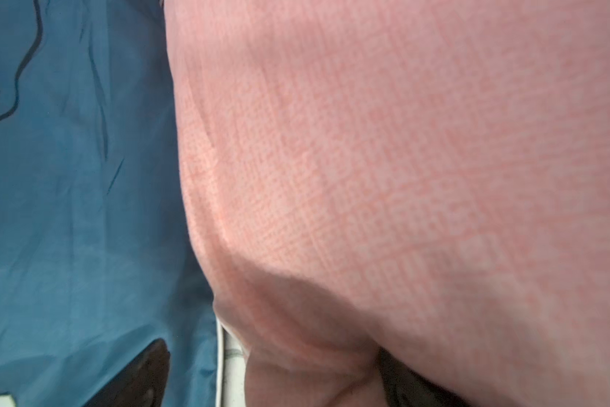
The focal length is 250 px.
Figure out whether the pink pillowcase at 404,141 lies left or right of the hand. right
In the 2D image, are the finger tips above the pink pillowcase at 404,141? no
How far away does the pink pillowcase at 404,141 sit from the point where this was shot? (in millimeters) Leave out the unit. 59
